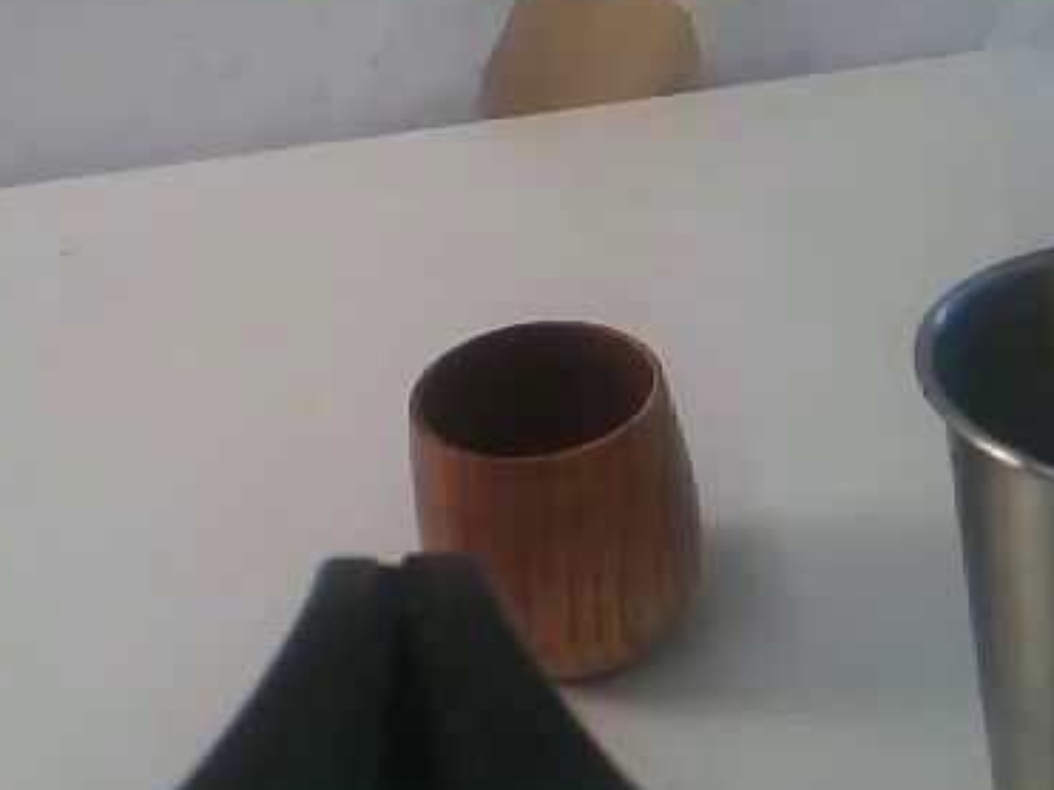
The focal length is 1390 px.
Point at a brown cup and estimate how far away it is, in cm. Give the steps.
Position in the image: (552, 467)
Edge pixels: (511, 329), (597, 671)
Size in the image = √((597 − 511)² + (671 − 329)²) = 353 px
Real size ≈ 8.9 cm
Depth = focal length × real size / size in the image = 1390 × 8.9 / 353 = 35.0 cm
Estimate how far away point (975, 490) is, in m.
0.24
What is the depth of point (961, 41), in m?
0.68
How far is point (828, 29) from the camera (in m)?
0.69
